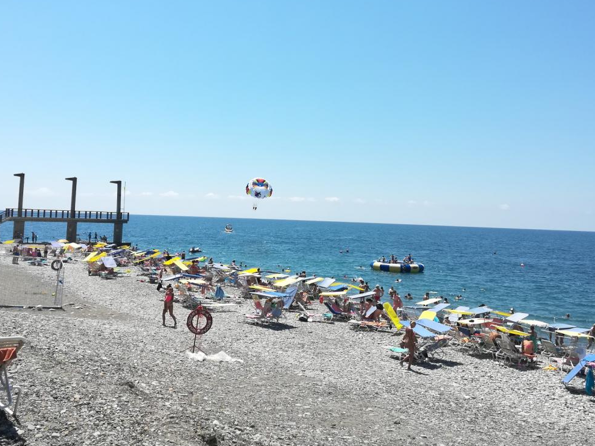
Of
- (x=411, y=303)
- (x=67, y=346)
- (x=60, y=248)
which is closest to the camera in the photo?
(x=67, y=346)

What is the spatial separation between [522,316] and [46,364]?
19.3 m

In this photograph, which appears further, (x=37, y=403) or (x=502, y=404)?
(x=502, y=404)

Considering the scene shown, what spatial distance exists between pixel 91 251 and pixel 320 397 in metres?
37.0

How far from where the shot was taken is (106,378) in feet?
26.9

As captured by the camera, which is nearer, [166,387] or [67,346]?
[166,387]

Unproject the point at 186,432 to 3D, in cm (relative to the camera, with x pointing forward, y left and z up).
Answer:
(648, 148, -280)

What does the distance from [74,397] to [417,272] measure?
5020 cm

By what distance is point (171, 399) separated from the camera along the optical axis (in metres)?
7.84

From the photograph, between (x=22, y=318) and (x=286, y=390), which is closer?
(x=286, y=390)

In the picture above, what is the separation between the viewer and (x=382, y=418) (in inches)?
352

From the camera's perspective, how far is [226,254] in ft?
234

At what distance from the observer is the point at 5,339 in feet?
18.8

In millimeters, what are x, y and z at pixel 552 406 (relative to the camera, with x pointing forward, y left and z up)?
(11586, -5924, -4281)

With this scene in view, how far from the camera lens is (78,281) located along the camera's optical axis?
26643mm

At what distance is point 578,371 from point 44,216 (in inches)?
1929

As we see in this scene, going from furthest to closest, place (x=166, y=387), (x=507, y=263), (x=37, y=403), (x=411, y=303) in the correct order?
(x=507, y=263) → (x=411, y=303) → (x=166, y=387) → (x=37, y=403)

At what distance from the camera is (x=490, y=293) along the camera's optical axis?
4161 centimetres

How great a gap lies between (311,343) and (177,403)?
29.7 feet

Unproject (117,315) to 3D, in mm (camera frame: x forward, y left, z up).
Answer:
(17053, 6316, -3277)

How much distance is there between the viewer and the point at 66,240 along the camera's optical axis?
4816 cm

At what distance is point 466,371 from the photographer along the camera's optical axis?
14249mm

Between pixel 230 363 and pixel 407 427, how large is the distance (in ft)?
15.3
